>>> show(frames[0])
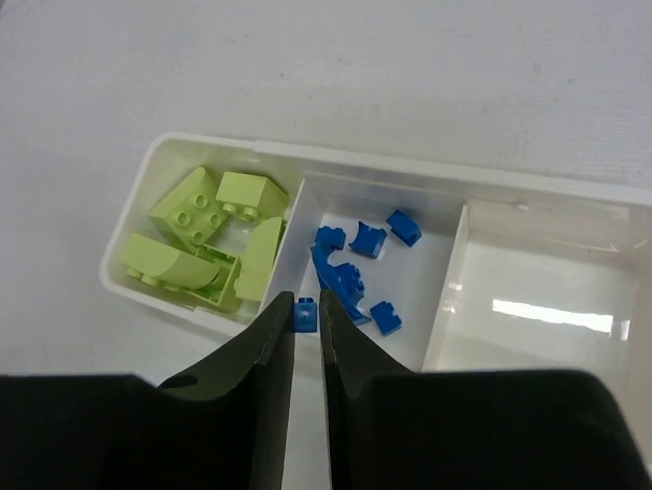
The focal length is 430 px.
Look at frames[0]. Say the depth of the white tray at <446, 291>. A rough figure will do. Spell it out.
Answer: Eight inches
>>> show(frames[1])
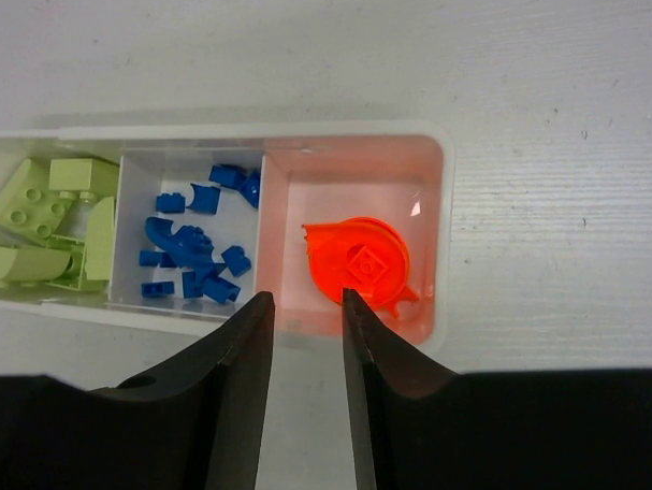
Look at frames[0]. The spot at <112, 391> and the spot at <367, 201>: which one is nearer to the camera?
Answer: The spot at <112, 391>
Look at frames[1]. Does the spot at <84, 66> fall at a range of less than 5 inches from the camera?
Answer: No
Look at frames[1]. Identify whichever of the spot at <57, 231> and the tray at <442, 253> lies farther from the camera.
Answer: The spot at <57, 231>
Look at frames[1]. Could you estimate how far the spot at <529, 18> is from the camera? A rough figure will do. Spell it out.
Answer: Nine inches
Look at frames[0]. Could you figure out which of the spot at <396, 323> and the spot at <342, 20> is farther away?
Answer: The spot at <342, 20>
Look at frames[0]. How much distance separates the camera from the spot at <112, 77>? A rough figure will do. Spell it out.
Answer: Fifteen inches
